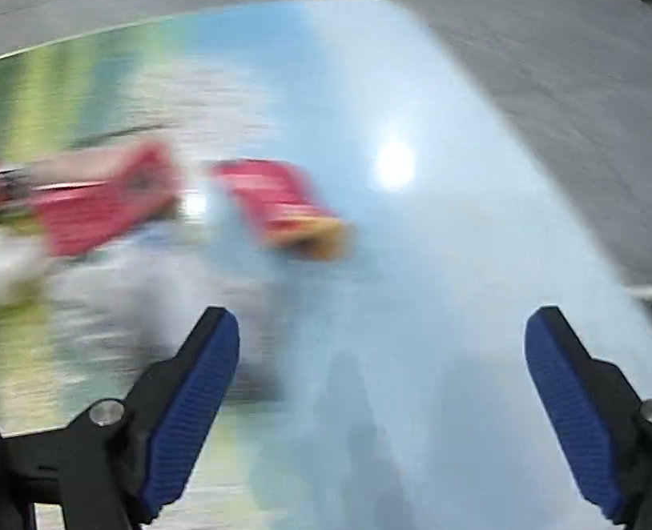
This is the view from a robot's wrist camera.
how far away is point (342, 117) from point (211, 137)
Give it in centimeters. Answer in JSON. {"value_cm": 7.6}
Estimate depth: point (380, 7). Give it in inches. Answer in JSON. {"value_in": 13.8}
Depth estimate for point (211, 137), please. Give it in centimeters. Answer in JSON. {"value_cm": 26.2}
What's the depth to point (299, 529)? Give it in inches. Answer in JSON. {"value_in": 6.3}
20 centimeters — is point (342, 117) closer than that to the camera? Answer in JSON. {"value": false}
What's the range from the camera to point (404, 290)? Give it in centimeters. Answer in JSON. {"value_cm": 21.6}
